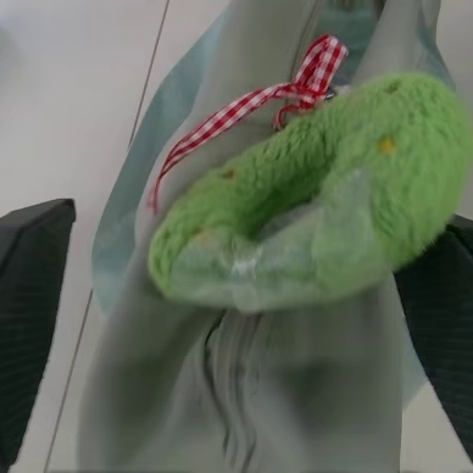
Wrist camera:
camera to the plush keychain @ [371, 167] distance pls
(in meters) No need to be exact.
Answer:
0.07 meters
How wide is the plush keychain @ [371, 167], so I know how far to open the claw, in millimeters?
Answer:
32 millimeters
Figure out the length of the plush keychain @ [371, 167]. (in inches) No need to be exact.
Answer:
2 inches
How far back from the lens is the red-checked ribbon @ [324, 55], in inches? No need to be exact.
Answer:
4 inches
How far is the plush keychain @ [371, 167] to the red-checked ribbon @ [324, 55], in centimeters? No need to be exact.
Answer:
5 centimeters
